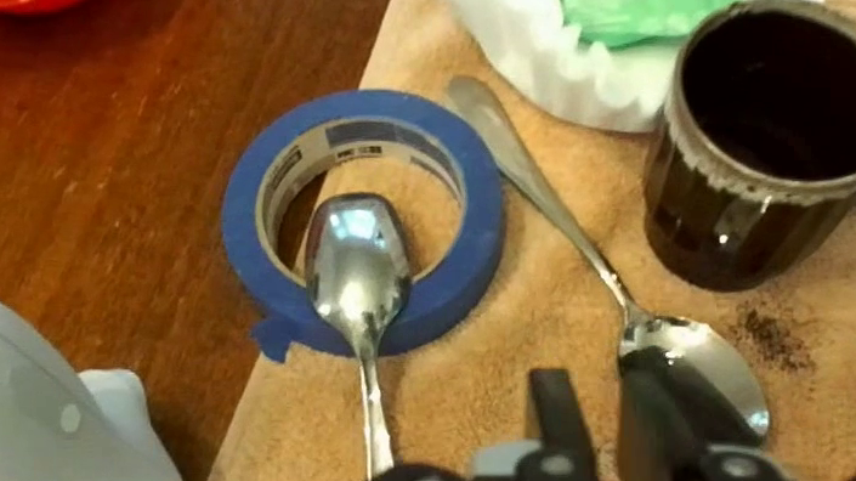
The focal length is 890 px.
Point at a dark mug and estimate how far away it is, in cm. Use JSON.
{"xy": [792, 115], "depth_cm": 31.7}
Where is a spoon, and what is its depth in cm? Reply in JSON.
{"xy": [706, 362], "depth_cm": 32.1}
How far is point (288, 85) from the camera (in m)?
0.407
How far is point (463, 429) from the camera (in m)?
0.329
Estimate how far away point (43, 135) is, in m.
0.400
